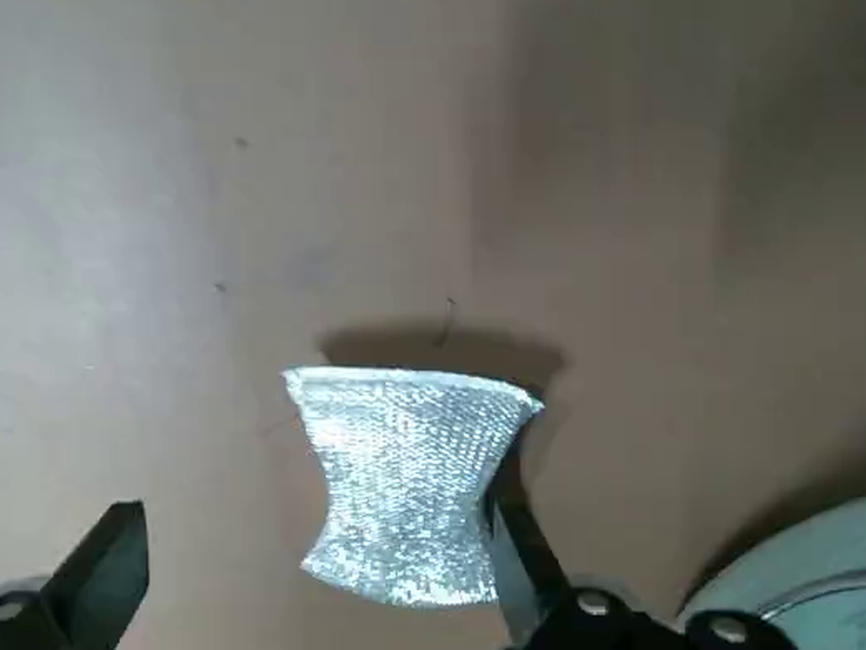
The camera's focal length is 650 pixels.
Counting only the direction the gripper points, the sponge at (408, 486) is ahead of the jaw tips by 10.9 cm.
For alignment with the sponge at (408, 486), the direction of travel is right.
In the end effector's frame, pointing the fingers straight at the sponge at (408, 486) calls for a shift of 2.8 cm right and 4.1 cm down.
